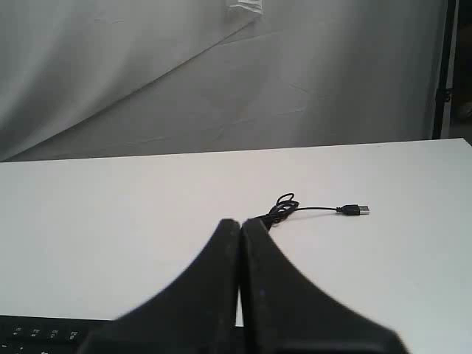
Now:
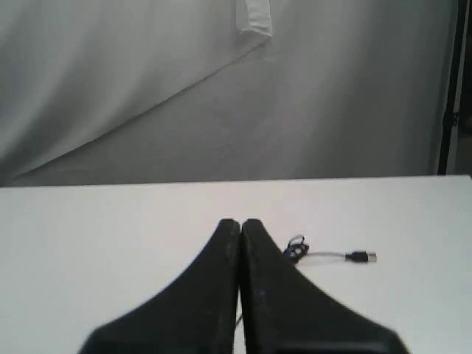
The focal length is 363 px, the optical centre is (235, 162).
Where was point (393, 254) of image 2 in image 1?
[386, 207]
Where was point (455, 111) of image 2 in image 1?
[448, 88]
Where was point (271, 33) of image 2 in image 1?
[261, 10]
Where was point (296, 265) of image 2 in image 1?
[284, 221]
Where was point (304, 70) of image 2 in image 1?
[295, 48]
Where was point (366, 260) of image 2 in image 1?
[357, 213]
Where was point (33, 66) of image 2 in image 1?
[18, 45]
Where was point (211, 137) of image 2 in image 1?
[201, 119]
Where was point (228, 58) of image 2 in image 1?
[218, 36]
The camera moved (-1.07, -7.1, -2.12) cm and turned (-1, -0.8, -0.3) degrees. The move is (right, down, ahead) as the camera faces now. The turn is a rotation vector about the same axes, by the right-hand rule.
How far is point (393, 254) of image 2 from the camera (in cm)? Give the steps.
Match in image 1: (386, 207)
Lens distortion: small
Without the rotation = (386, 207) rotated by (1, 0.8, 0.3) degrees = (391, 202)
Disparity in y = 202 − 254 = -52 px
Pixels from centre = 202 − 162 = 40 px
Depth = (focal length × move down − pixels from centre × move ahead) / disparity = (363 × (-7.1) − 40 × (-2.12)) / (-52) = (-2577.3 − (-84.8)) / (-52) = -2492.5 / (-52) = 47.9 cm
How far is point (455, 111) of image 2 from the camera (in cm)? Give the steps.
Match in image 1: (448, 88)
Lens distortion: small
Without the rotation = (448, 88) rotated by (1, 0.8, 0.3) degrees = (456, 82)
Disparity in y = 82 − 111 = -29 px
Pixels from centre = 82 − 162 = -80 px
Depth = (focal length × move down − pixels from centre × move ahead) / disparity = (363 × (-7.1) − (-80) × (-2.12)) / (-29) = (-2577.3 − 169.6) / (-29) = -2746.9 / (-29) = 94.7 cm
